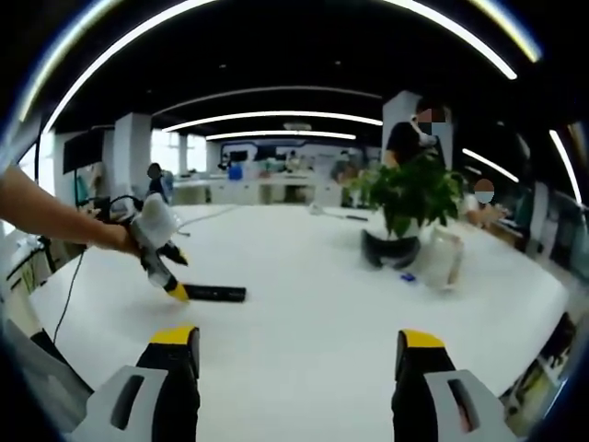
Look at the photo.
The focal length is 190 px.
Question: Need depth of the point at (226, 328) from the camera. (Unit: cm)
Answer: 28.6 cm

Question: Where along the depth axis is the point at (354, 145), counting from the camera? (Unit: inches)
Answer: 166.3 in

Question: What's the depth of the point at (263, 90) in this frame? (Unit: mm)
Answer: 2887 mm

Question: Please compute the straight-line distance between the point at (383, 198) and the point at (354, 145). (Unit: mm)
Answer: 4419 mm

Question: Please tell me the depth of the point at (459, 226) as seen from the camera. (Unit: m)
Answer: 0.946 m

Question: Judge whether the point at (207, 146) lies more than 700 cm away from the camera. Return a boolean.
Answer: false

